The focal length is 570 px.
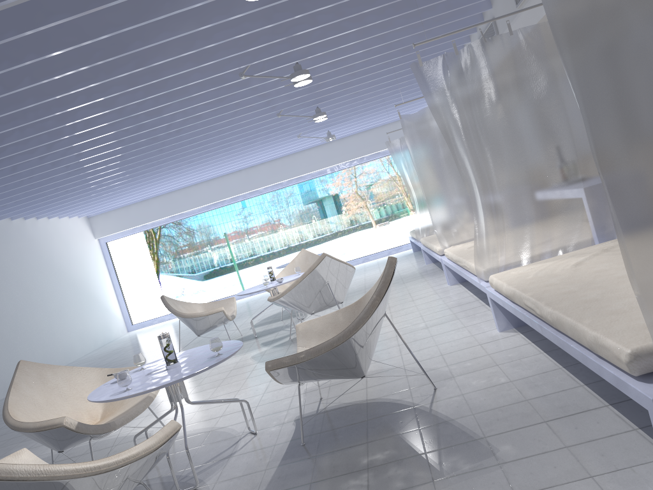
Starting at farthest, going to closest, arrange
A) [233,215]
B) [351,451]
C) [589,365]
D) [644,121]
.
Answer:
1. [233,215]
2. [351,451]
3. [589,365]
4. [644,121]

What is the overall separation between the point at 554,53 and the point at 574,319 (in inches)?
84.4

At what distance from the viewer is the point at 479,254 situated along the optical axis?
12.5ft

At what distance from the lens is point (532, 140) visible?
3.70 meters

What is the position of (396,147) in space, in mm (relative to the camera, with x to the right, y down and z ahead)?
(1000, -1393, 8101)

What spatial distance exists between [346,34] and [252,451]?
3581 mm

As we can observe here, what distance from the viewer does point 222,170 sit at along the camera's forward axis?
1074 centimetres

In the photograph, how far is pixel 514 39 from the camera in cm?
368

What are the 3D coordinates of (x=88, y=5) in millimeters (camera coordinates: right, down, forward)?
(-1251, -1257, 2970)

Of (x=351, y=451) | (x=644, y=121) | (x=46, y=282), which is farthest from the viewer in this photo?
(x=46, y=282)

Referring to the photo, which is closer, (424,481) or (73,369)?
(424,481)

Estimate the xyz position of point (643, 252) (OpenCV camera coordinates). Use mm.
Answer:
(876, 22, 1565)

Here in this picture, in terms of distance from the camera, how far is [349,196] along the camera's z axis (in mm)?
12762

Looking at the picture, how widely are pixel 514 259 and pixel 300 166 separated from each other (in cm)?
763

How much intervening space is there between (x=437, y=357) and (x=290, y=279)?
2.74 m

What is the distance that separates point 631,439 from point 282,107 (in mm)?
5547

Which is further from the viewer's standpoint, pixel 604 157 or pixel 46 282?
pixel 46 282

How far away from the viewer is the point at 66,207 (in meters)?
9.55

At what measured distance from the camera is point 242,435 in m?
3.24

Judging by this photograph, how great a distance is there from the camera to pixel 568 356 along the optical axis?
2.93 m

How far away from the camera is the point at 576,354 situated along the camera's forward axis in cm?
217

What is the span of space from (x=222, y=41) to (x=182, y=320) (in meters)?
3.24

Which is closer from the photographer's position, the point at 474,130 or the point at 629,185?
the point at 629,185
